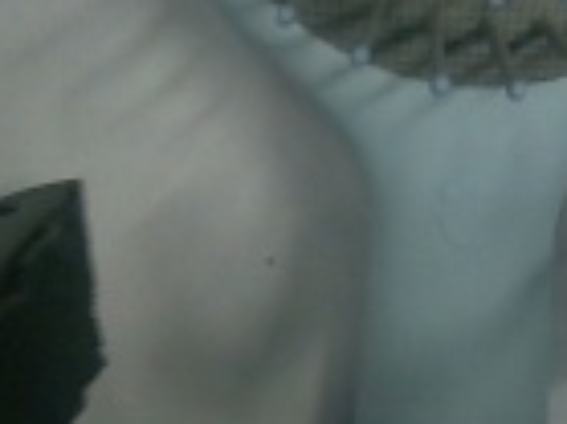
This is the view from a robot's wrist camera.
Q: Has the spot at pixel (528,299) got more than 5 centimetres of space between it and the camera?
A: yes
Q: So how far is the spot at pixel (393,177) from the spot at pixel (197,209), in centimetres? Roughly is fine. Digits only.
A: 3
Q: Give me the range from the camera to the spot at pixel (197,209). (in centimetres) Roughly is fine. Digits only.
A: 12
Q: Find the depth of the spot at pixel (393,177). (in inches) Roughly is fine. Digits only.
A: 4
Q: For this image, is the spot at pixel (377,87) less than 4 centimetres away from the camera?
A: no
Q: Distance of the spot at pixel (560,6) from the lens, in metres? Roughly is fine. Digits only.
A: 0.08
